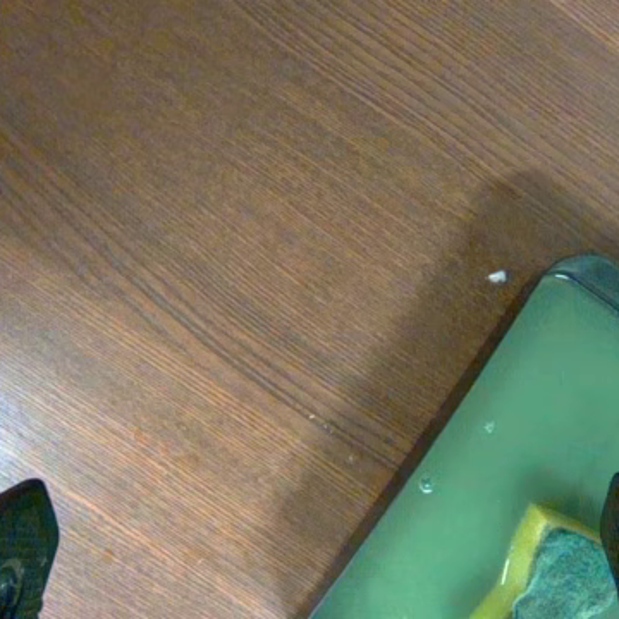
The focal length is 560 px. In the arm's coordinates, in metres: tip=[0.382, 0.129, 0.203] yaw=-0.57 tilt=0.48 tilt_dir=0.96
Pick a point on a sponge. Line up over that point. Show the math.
Sponge: pixel (556, 583)
Going straight down, the gripper lands at: (322, 381)
Gap right in the picture ≈ 0.119 m
Gap up in the picture ≈ -0.099 m
Picture right, in the arm's axes = (cos(yaw), sin(yaw)) = (cos(-0.57), sin(-0.57)) = (0.842, -0.540)
Picture up, in the arm's axes = (-sin(yaw), cos(yaw)) = (0.540, 0.842)
Move = gap right × picture right + gap up × picture up = 0.119 × (0.842, -0.540) + (-0.099) × (0.540, 0.842) = (0.047, -0.148) m
New position = tip + move = (0.382, 0.129) + (0.047, -0.148) = (0.429, -0.019) m
Distance to move = √(0.047² + (-0.148)²) = 0.155 m
Lined up before the move (within 0.02 m)? 0.155 ≥ 0.02, so no
